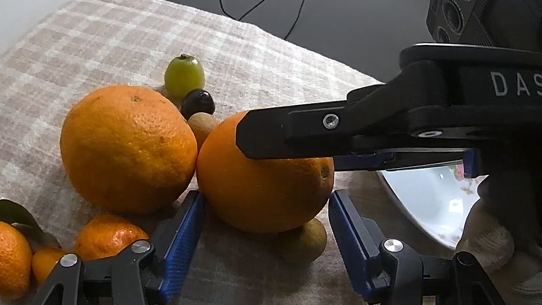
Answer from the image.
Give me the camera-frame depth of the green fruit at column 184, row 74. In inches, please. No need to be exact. 7 inches
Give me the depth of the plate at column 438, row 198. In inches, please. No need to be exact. 9 inches
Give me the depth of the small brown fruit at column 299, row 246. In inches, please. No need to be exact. 5 inches
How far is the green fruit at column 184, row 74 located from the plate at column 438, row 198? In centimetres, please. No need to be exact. 28 centimetres
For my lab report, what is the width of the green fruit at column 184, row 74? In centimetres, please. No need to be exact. 3 centimetres
